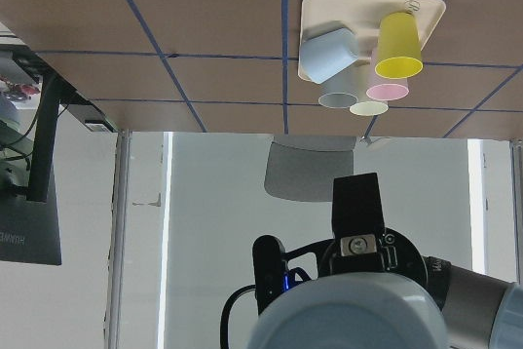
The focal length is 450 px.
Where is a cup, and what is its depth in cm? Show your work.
Position in the image: (329, 53)
Endpoints: (303, 68), (354, 36)
Apparent size = √((354 − 303)² + (68 − 36)²) = 60 px
Actual size ≈ 10.3 cm
Distance from the camera = focal length × actual size / apparent size = 450 × 10.3 / 60 = 77.2 cm
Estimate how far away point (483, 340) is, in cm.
40.5
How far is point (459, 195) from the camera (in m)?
2.46
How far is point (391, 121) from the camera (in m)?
1.24
